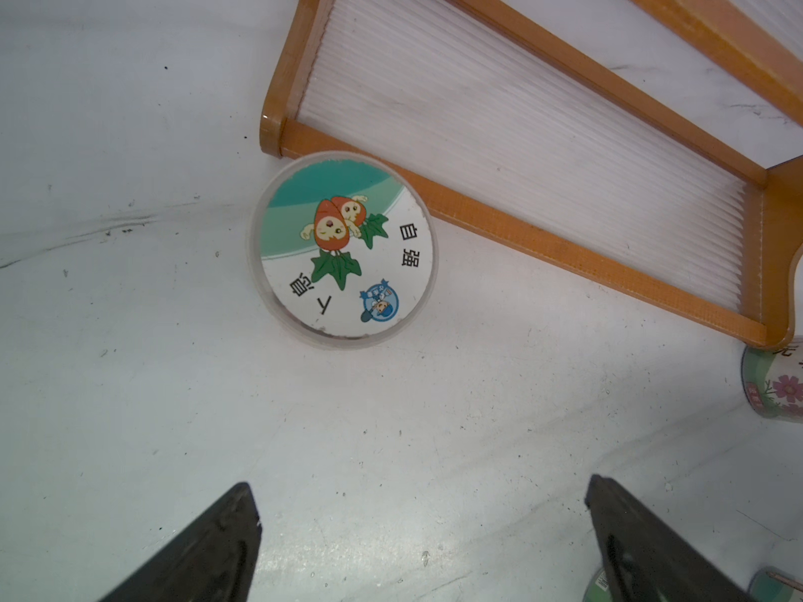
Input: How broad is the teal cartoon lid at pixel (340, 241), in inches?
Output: Just about 3.2 in.
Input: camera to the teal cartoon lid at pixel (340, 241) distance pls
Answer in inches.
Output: I'd say 5.8 in.
